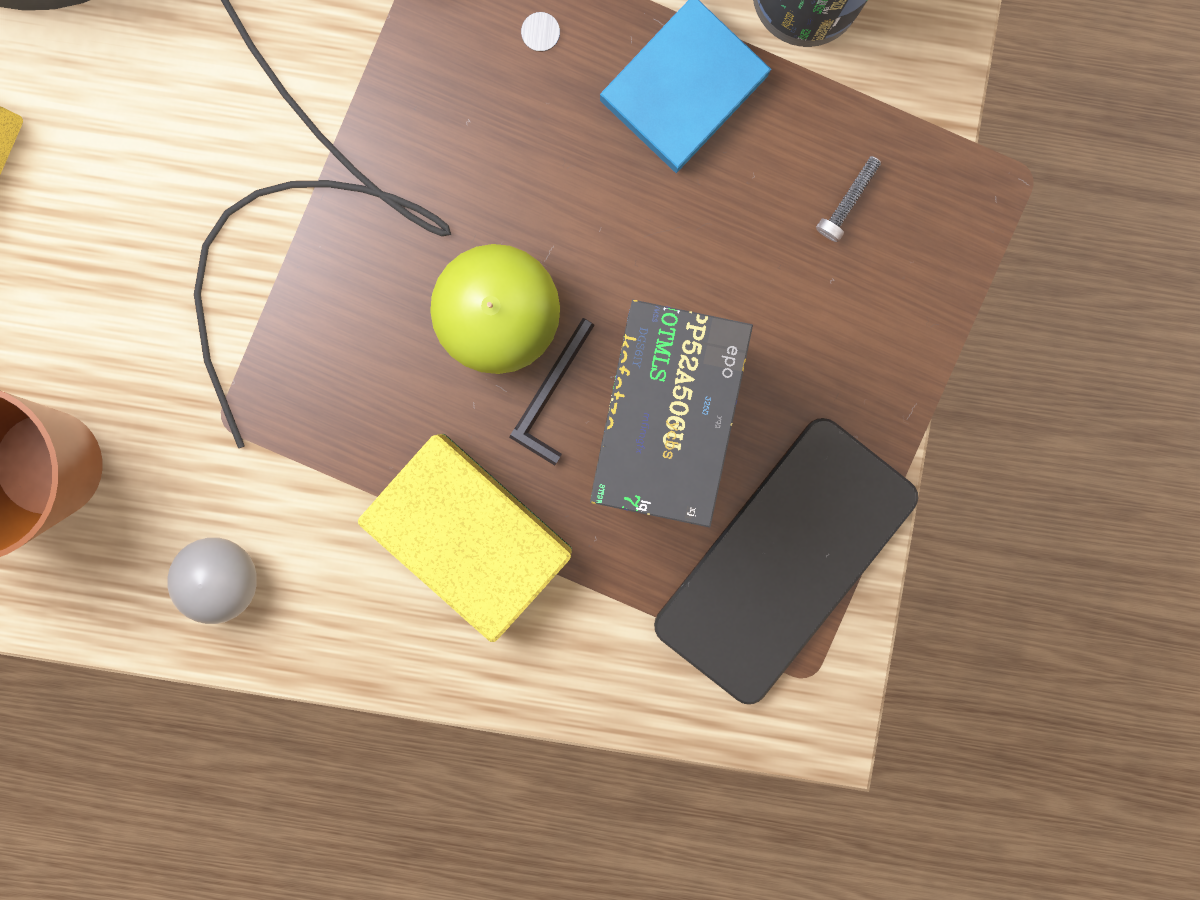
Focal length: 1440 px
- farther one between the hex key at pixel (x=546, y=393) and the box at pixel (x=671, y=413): the hex key
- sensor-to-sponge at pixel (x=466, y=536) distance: 78.7 centimeters
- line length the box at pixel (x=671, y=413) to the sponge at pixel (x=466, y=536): 16.5 centimeters
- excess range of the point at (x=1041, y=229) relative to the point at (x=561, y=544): 72.1 centimeters
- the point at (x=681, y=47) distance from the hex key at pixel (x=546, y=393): 20.6 centimeters
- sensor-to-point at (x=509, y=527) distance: 78.7 centimeters
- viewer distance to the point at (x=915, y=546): 152.8 centimeters
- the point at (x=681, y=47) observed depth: 79.4 centimeters
